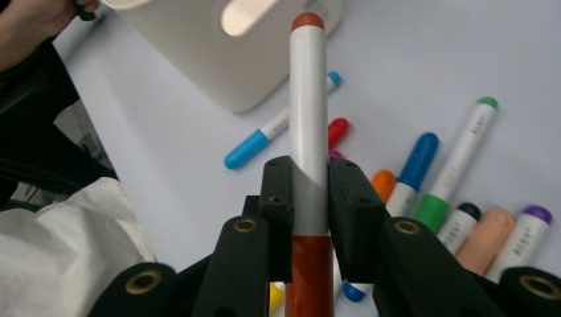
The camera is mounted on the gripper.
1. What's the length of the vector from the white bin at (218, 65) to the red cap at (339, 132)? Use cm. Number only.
11.4
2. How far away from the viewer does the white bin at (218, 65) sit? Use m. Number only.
0.228
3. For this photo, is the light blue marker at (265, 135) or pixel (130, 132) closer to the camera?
light blue marker at (265, 135)
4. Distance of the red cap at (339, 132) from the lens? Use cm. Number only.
24.7
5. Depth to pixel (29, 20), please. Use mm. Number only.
403
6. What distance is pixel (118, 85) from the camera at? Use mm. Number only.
399
